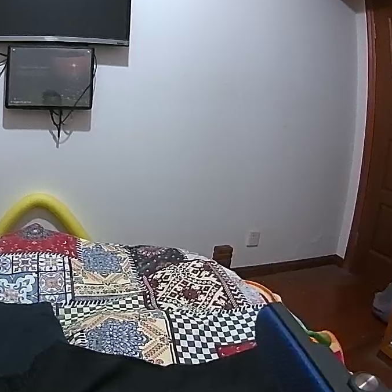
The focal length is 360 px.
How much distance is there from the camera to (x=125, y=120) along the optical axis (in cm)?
165.0

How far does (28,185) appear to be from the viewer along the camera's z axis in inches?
59.27

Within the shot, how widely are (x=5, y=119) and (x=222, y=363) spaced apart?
136.7 centimetres

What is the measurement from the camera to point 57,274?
79.8cm

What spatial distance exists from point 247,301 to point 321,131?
1.753 m

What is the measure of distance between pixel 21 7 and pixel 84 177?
84.7 centimetres

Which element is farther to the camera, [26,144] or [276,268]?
[276,268]

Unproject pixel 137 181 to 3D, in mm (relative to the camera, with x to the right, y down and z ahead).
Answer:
(-287, -74, 1749)

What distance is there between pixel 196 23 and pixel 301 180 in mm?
1161

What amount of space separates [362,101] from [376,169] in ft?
1.599

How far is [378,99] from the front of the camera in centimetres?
219.7

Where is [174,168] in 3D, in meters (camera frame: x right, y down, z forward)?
(-0.107, -0.140, 1.824)

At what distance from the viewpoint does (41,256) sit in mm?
834

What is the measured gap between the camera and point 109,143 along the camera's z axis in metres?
1.639

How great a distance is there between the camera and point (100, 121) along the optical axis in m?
1.594

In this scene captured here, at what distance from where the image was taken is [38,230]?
94.8 cm

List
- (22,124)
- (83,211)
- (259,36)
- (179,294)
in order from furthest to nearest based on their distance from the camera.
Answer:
(259,36), (83,211), (22,124), (179,294)

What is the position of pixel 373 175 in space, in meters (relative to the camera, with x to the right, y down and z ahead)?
(1.265, -0.146, 2.287)

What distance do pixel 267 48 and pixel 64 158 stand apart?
4.222 feet

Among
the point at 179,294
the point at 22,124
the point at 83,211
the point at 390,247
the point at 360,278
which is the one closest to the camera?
the point at 179,294

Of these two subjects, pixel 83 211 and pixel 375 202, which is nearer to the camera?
pixel 83 211

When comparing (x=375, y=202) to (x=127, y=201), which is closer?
(x=127, y=201)

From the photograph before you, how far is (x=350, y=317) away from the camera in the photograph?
186.2 cm
